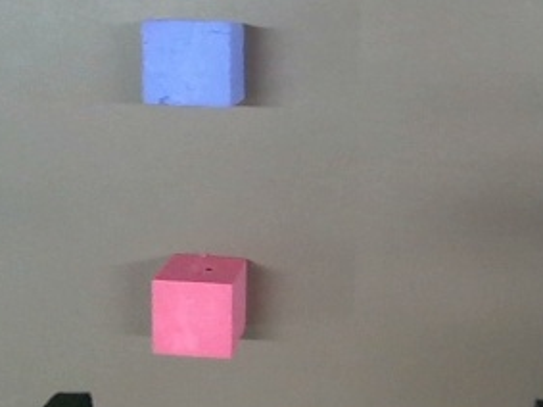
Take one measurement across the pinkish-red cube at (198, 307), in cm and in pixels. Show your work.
True size ≈ 7.8 cm
Edge pixels: (194, 356), (203, 255)
Apparent size = √((203 - 194)² + (356 - 255)²) = 101 px
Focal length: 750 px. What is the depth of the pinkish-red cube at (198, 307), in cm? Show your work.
Distance from the camera = focal length · true size / apparent size = 750 · 7.8 / 101 = 57.9 cm
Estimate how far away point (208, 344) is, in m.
0.555
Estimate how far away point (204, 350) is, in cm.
55.6
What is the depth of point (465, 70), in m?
0.570
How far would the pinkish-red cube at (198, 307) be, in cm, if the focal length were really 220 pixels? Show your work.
Distance from the camera = focal length · true size / apparent size = 220 · 7.8 / 101 = 17.0 cm
